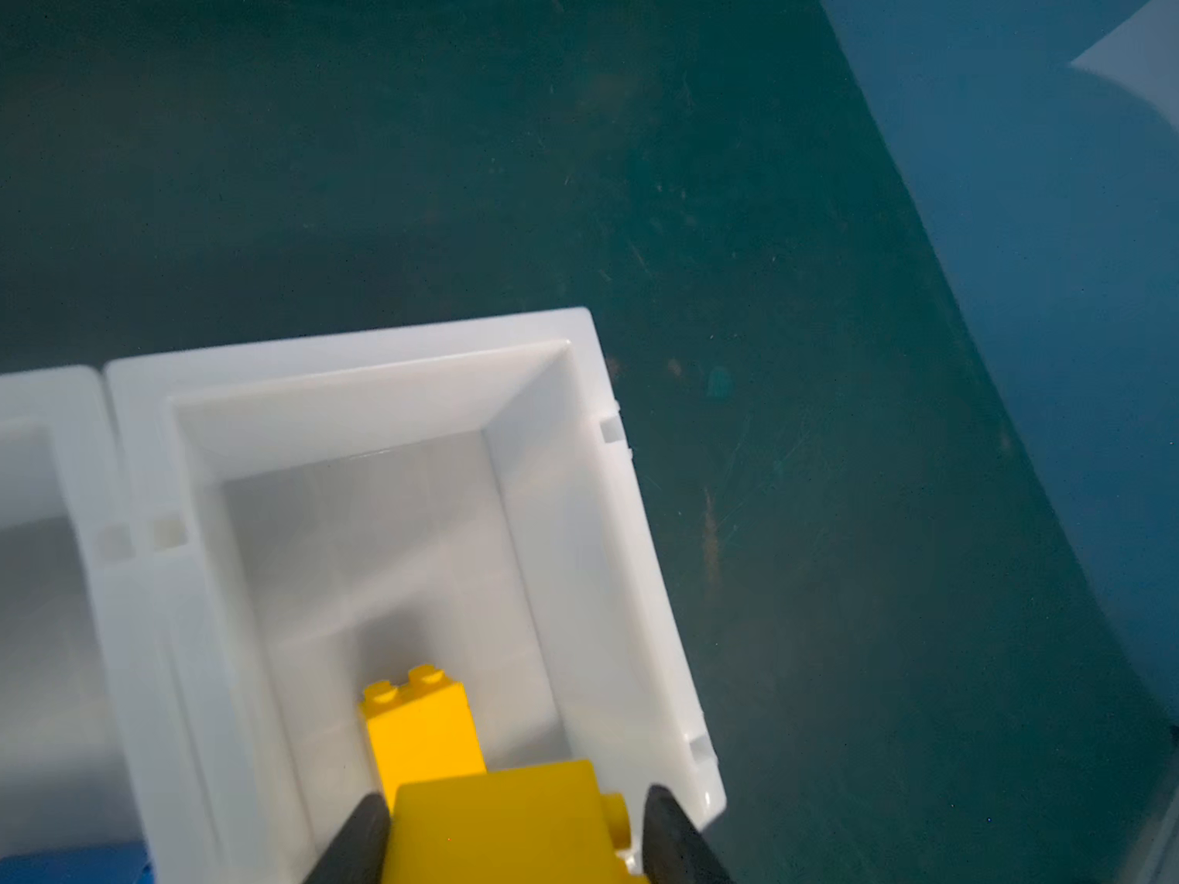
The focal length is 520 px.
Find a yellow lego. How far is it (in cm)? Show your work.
Pixel: (419, 721)
Endpoints: (372, 748), (472, 717)
Span in pixels = √((472 − 372)² + (748 − 717)²) = 105 px
Physical span ≈ 3.1 cm
Distance from the camera = focal length × physical span ÷ span in pixels = 520 × 3.1 ÷ 105 = 15.4 cm
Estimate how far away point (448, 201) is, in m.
0.224
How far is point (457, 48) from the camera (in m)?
0.236
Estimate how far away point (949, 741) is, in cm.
29.2
